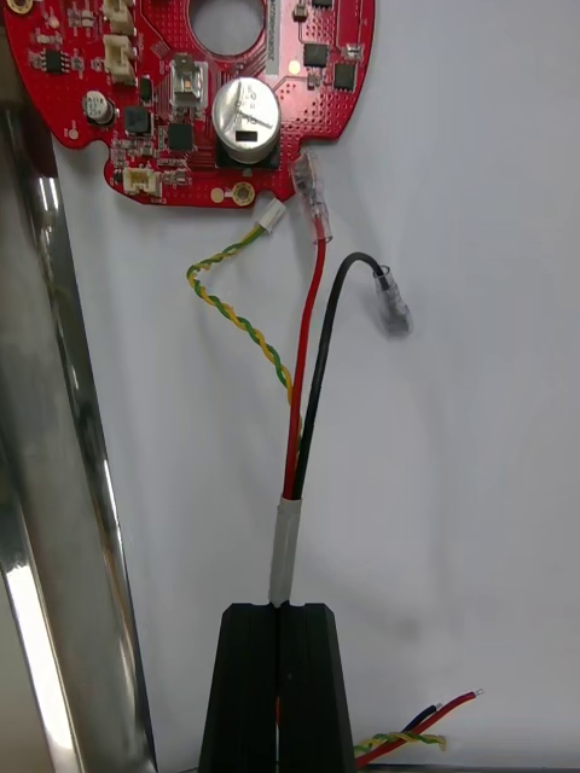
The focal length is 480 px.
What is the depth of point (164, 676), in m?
0.18
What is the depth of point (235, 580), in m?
0.16
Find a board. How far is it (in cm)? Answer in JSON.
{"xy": [156, 73], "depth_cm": 11.9}
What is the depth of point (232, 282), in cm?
13.9
